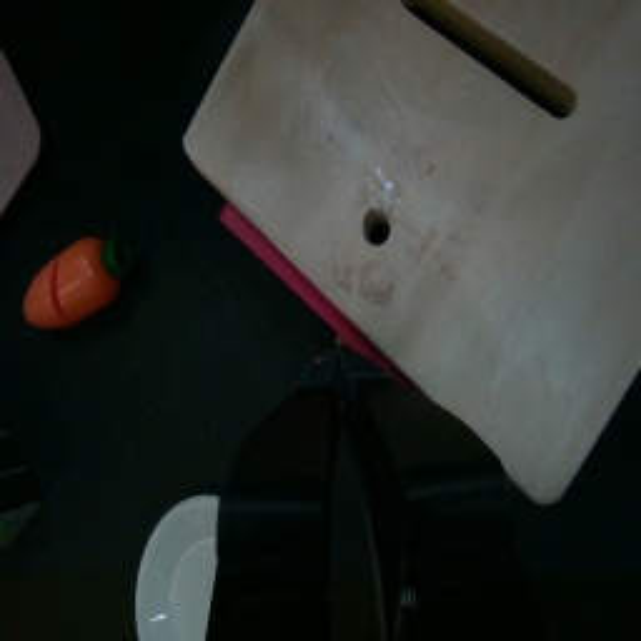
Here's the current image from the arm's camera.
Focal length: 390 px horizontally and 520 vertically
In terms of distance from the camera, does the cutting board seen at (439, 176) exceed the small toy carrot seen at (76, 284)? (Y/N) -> N
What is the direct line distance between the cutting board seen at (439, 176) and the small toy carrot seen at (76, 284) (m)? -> The distance of the cutting board seen at (439, 176) from the small toy carrot seen at (76, 284) is about 0.231 metres.
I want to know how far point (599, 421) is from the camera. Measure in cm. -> The estimated depth of point (599, 421) from the camera is 10.8 centimetres.
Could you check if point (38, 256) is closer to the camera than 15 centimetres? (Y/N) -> N
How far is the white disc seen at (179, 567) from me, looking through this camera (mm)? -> The z-distance from the camera to the white disc seen at (179, 567) is 243 millimetres.
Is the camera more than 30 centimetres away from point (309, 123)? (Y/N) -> N
